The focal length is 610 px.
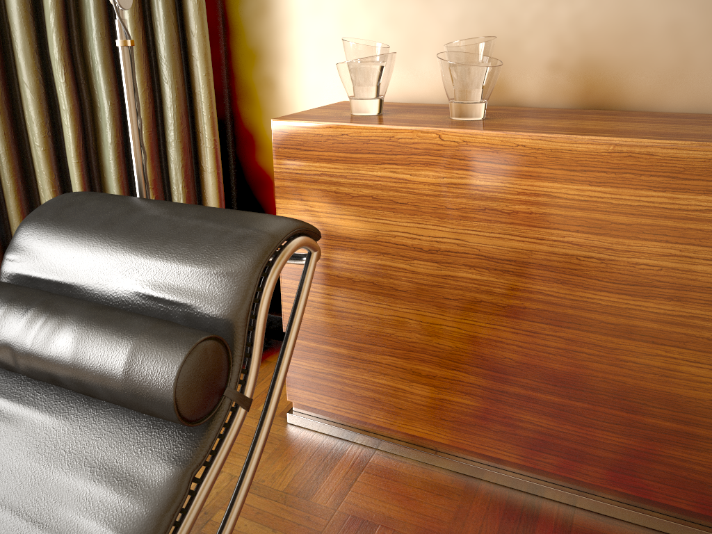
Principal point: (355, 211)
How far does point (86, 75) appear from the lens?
181 cm

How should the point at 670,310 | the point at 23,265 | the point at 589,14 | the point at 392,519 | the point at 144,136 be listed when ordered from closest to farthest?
1. the point at 23,265
2. the point at 670,310
3. the point at 392,519
4. the point at 589,14
5. the point at 144,136

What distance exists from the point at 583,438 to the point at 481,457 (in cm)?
28

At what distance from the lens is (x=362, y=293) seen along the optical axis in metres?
1.56

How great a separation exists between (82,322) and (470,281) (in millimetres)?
844

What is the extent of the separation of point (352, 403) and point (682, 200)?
38.1 inches

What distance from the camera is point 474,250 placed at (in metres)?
1.40

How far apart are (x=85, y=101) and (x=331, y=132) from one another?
0.84 meters

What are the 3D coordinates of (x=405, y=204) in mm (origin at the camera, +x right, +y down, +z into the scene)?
(115, -18, 1441)

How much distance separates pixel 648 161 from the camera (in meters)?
1.19

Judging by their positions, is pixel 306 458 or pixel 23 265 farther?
pixel 306 458

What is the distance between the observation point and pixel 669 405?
1303mm

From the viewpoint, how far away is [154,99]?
1.84 metres

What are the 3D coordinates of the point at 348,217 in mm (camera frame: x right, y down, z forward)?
(-20, 15, 1519)

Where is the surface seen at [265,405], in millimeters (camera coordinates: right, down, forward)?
(-152, 326, 1032)

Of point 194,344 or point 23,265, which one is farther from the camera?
point 23,265

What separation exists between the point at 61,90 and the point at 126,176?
30 centimetres

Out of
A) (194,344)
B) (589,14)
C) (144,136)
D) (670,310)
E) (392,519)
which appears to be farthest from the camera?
(144,136)

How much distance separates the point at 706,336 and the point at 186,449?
3.33 feet

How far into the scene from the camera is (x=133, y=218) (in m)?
1.12

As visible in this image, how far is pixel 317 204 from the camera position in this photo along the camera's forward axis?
5.07 feet

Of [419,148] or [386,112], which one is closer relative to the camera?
[419,148]

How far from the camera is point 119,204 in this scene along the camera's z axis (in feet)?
3.85
